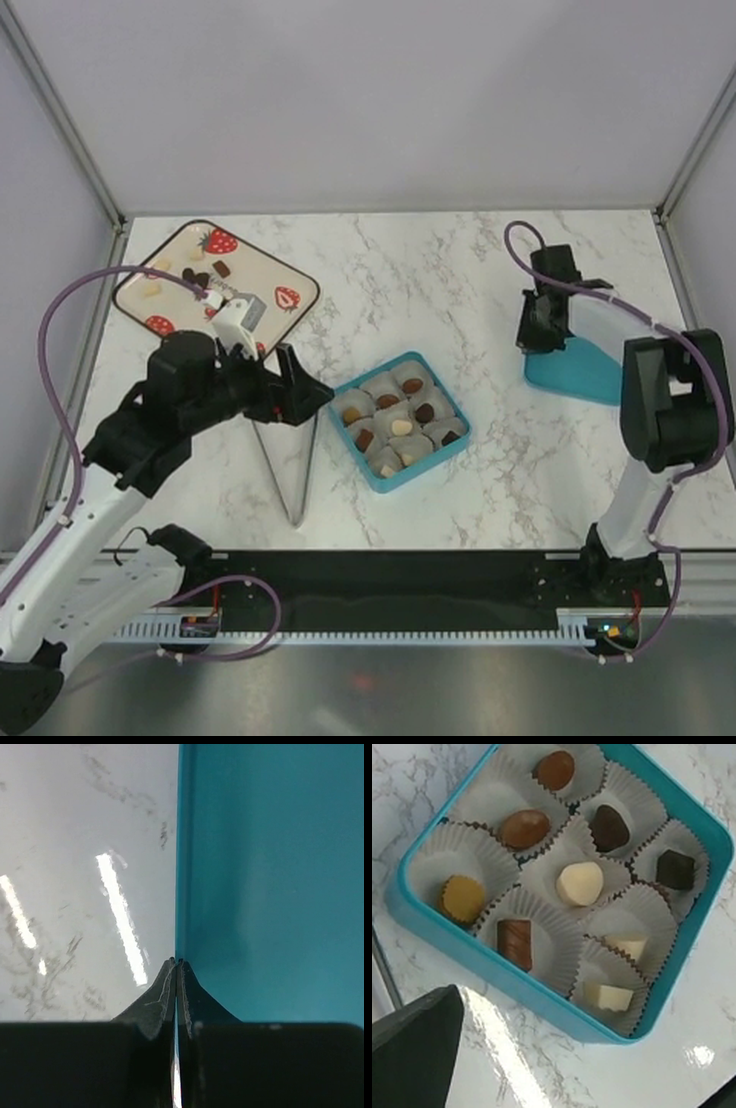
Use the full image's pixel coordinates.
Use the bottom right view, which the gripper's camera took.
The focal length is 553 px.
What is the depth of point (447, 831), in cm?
34.2
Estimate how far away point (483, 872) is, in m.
0.36
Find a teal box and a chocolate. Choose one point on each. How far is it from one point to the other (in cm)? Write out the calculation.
Teal box: at (485, 965), depth ≈ 33.0 cm
Chocolate: at (580, 884), depth ≈ 38.9 cm
Offset in the image plane ≈ 7.6 cm
Depth offset = 38.9 - 33.0 = 5.9 cm
Distance = sqrt(offset in the image plane^2 + depth offset^2) = sqrt(7.6^2 + 5.9^2) = 9.6 cm
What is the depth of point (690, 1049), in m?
0.44
